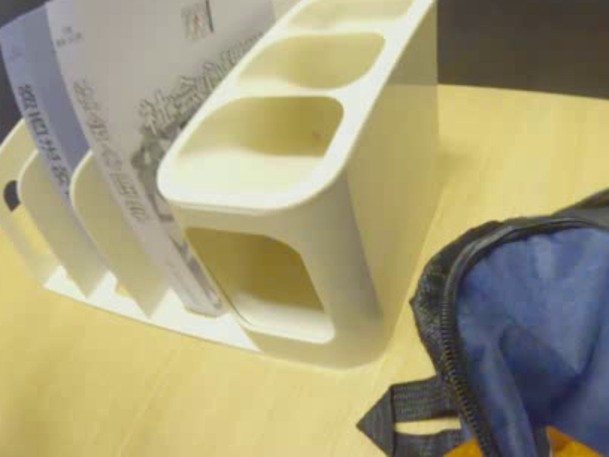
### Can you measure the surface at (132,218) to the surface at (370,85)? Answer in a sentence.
The vector from the surface at (132,218) to the surface at (370,85) has a length of 18.0 centimetres.

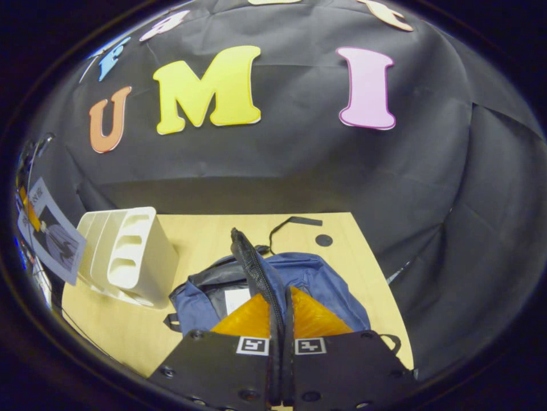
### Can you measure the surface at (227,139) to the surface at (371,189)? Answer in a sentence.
The vector from the surface at (227,139) to the surface at (371,189) has a length of 48.8 centimetres.

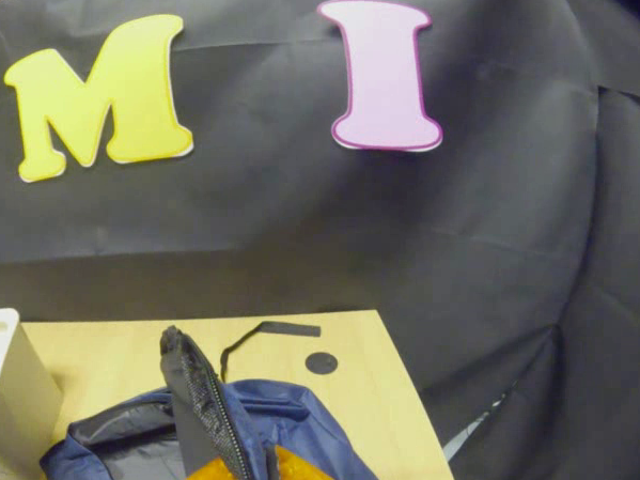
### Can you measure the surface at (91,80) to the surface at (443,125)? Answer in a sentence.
The vector from the surface at (91,80) to the surface at (443,125) has a length of 55.6 centimetres.

